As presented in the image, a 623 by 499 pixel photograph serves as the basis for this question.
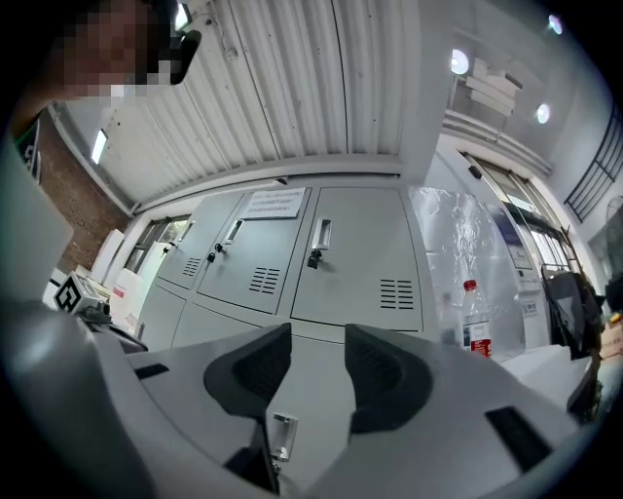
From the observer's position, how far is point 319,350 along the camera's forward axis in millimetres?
238

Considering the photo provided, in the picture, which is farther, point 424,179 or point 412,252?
point 424,179

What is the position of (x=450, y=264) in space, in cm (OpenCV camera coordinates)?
(39.2, 3.4, 33.6)

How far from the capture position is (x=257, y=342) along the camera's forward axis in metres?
0.072

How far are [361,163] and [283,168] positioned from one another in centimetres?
75.2

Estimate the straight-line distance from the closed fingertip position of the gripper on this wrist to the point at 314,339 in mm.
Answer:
180

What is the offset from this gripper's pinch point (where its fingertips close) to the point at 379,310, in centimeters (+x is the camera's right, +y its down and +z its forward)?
(13.0, 5.8, 15.2)

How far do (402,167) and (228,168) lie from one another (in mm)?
1992

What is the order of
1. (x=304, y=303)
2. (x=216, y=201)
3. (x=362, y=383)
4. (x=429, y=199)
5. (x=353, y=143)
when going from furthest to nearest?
(x=353, y=143), (x=216, y=201), (x=429, y=199), (x=304, y=303), (x=362, y=383)

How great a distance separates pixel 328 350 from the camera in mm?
235

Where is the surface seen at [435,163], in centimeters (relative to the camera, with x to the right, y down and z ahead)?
(144.5, -107.3, 130.0)

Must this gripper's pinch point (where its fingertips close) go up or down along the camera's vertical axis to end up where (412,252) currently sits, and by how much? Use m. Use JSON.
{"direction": "up", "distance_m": 0.053}

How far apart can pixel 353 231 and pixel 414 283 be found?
186 millimetres

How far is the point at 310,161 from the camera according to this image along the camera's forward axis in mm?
1301

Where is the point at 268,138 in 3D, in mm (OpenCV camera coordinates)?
(-482, -1174, 1254)

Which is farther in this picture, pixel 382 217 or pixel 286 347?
pixel 382 217

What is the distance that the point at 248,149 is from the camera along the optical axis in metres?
1.373

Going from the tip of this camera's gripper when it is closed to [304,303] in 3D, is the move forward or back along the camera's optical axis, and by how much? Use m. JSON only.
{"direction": "forward", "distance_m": 0.183}

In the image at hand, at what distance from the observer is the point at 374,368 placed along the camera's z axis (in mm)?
62

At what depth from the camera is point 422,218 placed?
1.442ft

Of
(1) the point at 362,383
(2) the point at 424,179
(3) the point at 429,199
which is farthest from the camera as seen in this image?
(2) the point at 424,179

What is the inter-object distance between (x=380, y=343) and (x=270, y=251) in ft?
1.136

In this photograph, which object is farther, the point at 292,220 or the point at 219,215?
the point at 219,215

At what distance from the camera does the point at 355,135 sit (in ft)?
3.716

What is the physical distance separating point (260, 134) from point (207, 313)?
65.71 inches

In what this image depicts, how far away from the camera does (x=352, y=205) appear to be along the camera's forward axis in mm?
415

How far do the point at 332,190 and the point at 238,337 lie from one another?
0.480 meters
